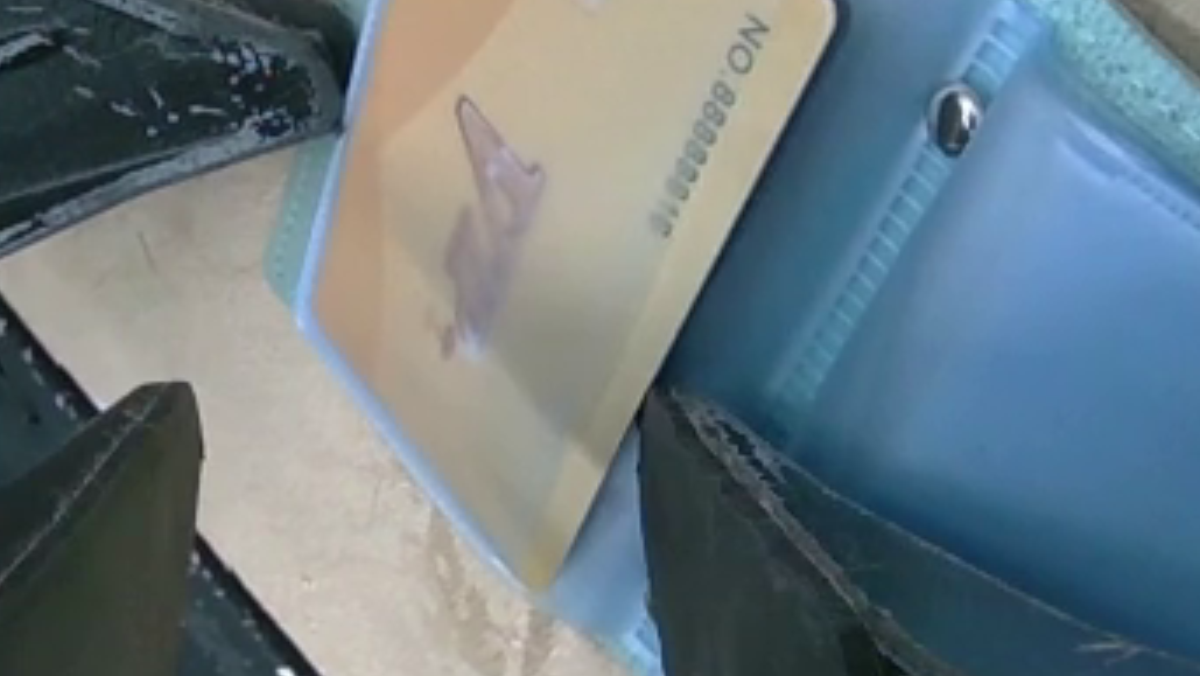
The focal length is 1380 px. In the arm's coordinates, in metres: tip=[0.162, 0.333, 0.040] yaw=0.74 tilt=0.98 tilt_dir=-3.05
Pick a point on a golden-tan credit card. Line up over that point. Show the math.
Golden-tan credit card: pixel (572, 162)
Where the gripper would land: (532, 367)
Gap right in the picture ≈ 0.006 m
Gap up in the picture ≈ 0.027 m
Picture right, in the arm's axes = (cos(yaw), sin(yaw)) = (cos(0.74), sin(0.74)) = (0.738, 0.674)
Picture up, in the arm's axes = (-sin(yaw), cos(yaw)) = (-0.674, 0.738)
Move = gap right × picture right + gap up × picture up = 0.006 × (0.738, 0.674) + 0.027 × (-0.674, 0.738) = (-0.014, 0.024) m
Target = tip + move = (0.162, 0.333) + (-0.014, 0.024) = (0.148, 0.357) m
Distance to move = √((-0.014)² + 0.024²) = 0.028 m
Already lined up (within 0.02 m)? 0.028 ≥ 0.02, so no
